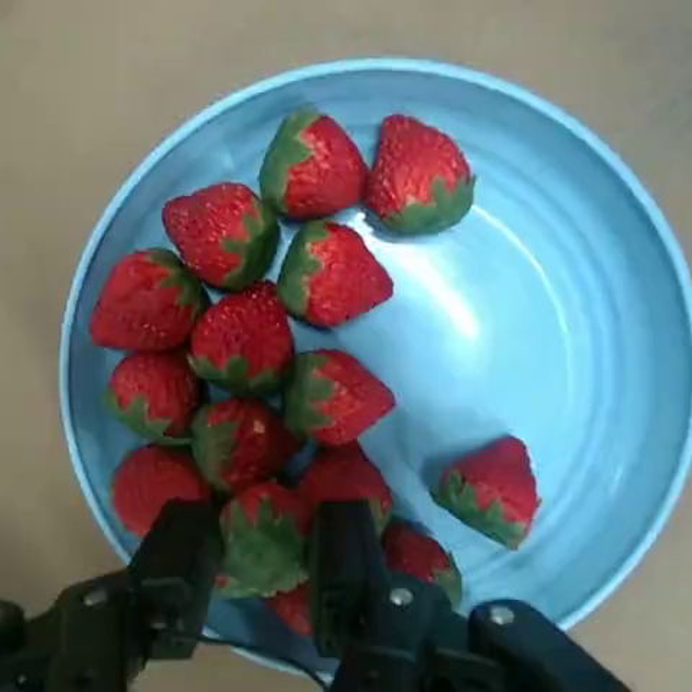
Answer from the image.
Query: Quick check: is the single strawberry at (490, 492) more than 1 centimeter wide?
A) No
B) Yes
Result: B) Yes
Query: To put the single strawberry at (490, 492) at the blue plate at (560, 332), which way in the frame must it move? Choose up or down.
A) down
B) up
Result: B) up
